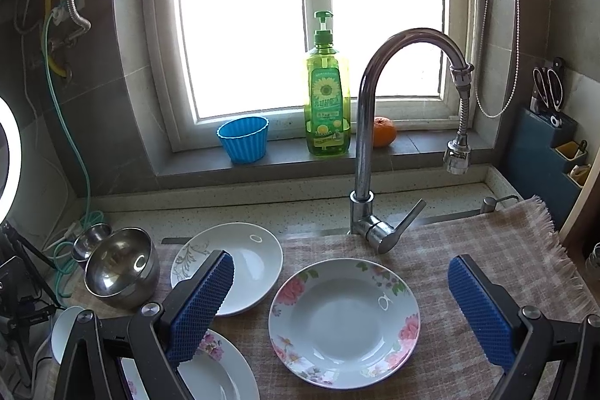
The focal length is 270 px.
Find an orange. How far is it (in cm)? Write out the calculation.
Position in the image: (384, 128)
Opposite edges: (384, 146), (385, 118)
Span in the image = sqrt((385 - 384)^2 + (146 - 118)^2) = 28 px
True span: about 6.0 cm
Depth = focal length * true span / span in the image = 270 * 6.0 / 28 = 57.9 cm
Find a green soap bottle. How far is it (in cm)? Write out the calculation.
Position in the image: (327, 105)
Opposite edges: (306, 83), (348, 83)
Span in the image = 348 - 306 = 42 px
True span: about 7.7 cm
Depth = focal length * true span / span in the image = 270 * 7.7 / 42 = 49.5 cm
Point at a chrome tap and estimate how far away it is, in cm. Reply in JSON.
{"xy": [382, 236], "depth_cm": 37.7}
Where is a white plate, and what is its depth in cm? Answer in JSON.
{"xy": [343, 322], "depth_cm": 30.7}
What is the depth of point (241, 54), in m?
0.53
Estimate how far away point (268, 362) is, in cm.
25.6
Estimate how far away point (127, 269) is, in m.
0.31
